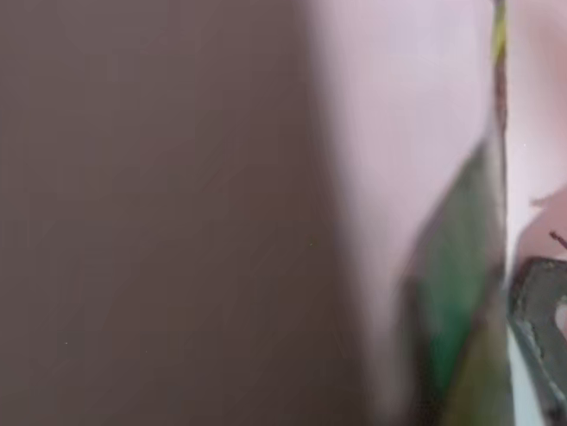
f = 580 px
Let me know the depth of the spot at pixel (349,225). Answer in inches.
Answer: 3.4 in
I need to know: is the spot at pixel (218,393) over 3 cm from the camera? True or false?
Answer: true
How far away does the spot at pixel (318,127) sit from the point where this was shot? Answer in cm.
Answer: 7.8 cm
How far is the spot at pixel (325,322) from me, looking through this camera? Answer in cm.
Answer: 8.4 cm
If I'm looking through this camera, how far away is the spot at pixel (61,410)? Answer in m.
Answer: 0.061 m
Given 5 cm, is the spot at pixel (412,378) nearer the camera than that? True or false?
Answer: false
